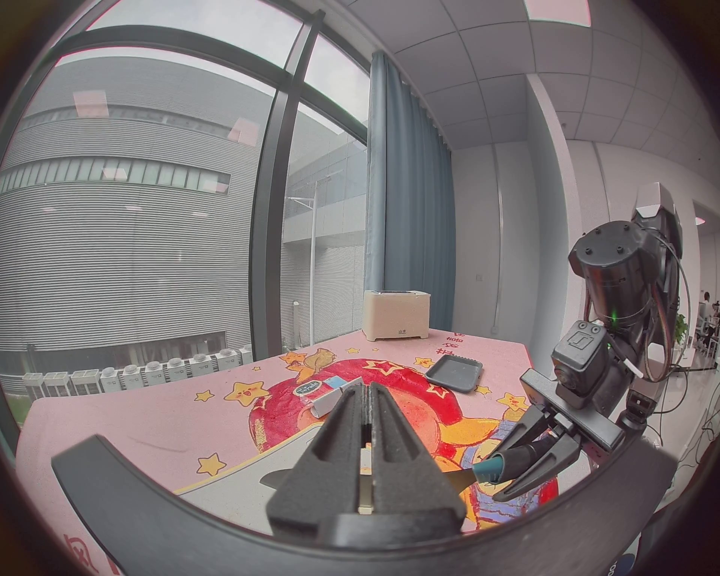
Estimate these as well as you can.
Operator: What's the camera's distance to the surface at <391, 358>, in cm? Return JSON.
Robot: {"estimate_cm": 50.6}
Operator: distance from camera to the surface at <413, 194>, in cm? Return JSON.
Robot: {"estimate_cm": 138.2}
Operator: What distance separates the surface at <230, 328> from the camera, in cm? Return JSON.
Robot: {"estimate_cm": 72.4}
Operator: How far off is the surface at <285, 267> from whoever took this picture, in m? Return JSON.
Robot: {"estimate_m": 0.877}
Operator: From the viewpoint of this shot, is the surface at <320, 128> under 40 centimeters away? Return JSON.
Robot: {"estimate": false}
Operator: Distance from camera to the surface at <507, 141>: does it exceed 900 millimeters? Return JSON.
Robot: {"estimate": true}
